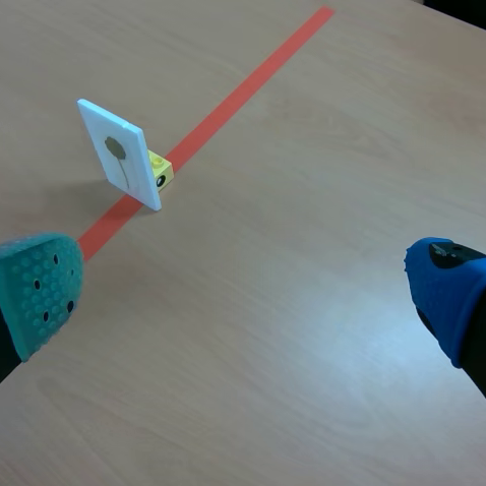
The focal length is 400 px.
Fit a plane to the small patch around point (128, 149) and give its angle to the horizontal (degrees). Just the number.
90
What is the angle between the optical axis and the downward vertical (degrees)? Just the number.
30
